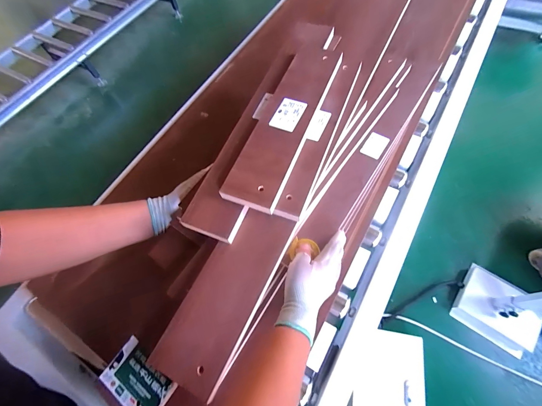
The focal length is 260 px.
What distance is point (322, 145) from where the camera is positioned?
1.324ft

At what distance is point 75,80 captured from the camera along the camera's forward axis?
7.164ft

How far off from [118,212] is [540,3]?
112.43 inches

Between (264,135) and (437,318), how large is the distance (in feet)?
4.314

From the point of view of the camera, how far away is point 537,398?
1.104 metres

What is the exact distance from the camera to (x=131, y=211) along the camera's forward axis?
43.4 cm

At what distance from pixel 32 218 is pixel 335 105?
1.564 feet

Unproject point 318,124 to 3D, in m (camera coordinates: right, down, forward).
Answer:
(0.076, -0.126, 0.420)

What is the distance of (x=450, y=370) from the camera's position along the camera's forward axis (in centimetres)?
116.5

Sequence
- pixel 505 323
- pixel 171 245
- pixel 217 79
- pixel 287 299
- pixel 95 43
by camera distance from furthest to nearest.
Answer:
pixel 95 43, pixel 505 323, pixel 217 79, pixel 171 245, pixel 287 299

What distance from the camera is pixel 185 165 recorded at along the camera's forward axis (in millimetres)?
692

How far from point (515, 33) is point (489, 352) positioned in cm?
216.9

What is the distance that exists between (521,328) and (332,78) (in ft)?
4.739

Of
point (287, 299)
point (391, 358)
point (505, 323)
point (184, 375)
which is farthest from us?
point (505, 323)

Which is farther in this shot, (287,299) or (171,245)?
(171,245)

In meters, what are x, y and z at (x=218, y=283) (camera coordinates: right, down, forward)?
(-0.070, 0.106, 0.347)

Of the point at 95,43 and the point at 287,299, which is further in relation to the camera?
the point at 95,43

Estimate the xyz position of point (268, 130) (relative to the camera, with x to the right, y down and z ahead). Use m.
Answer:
(-0.004, -0.113, 0.407)

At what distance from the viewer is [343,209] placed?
509 millimetres

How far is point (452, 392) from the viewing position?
1.133 metres

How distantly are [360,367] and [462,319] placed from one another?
0.552 metres

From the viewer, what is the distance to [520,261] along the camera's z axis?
1414 millimetres
